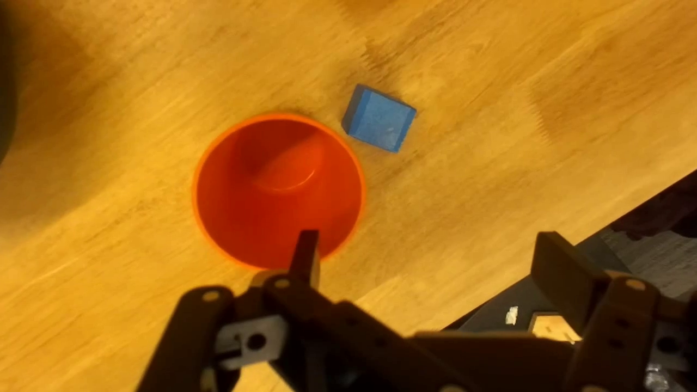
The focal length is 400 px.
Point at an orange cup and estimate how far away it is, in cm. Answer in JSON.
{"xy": [280, 190], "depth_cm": 26.2}
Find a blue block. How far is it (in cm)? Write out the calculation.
Location: (381, 118)
Endpoints: (366, 143), (388, 95)
Size in pixels = sqrt((388 - 366)**2 + (143 - 95)**2) = 53 px
True size ~ 3.0 cm
Depth = focal length * true size / size in pixels = 400 * 3.0 / 53 = 22.6 cm
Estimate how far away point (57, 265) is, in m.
0.261
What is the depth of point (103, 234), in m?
0.258
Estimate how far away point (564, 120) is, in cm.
28.3
